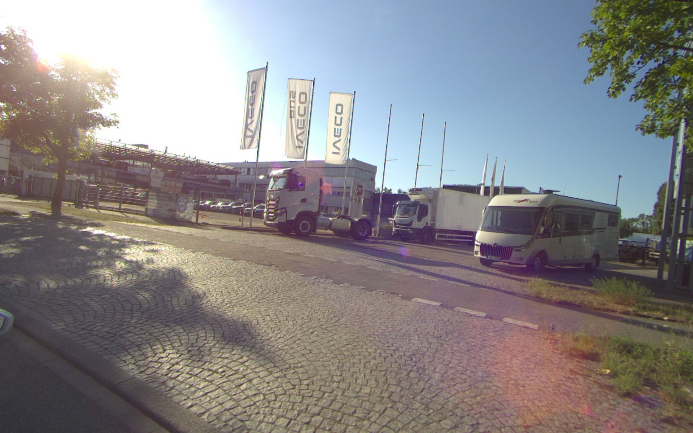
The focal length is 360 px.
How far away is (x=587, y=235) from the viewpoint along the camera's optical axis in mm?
13594

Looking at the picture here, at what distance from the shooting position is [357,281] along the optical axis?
294 inches

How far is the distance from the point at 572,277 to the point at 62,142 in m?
26.0

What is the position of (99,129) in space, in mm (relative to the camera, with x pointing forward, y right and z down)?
(20427, -14257, -5351)

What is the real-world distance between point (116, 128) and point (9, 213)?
7453 mm

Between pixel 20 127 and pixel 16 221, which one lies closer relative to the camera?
pixel 16 221

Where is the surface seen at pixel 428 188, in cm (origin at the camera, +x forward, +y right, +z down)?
(2422, 550, -248)

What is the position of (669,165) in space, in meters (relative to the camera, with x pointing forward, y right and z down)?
(11.93, 10.76, -1.94)

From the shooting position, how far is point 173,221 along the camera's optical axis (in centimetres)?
2015

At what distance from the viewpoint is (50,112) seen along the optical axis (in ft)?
61.8

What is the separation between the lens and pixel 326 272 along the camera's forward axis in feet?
27.4

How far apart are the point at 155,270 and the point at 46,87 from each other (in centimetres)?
1720

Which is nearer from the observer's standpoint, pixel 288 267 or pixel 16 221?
pixel 288 267

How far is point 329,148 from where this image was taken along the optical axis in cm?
2337

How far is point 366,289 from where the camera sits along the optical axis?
6.88 metres

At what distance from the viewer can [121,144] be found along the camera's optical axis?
58.7 meters

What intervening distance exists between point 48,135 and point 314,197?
1727cm

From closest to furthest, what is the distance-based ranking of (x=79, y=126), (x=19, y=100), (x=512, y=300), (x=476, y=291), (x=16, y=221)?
(x=512, y=300) < (x=476, y=291) < (x=16, y=221) < (x=19, y=100) < (x=79, y=126)

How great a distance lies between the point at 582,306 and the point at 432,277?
334 cm

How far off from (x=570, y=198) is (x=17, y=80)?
25550 millimetres

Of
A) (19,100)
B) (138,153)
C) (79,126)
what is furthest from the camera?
(138,153)

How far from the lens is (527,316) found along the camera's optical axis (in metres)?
5.91

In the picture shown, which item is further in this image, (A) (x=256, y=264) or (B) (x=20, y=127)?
(B) (x=20, y=127)
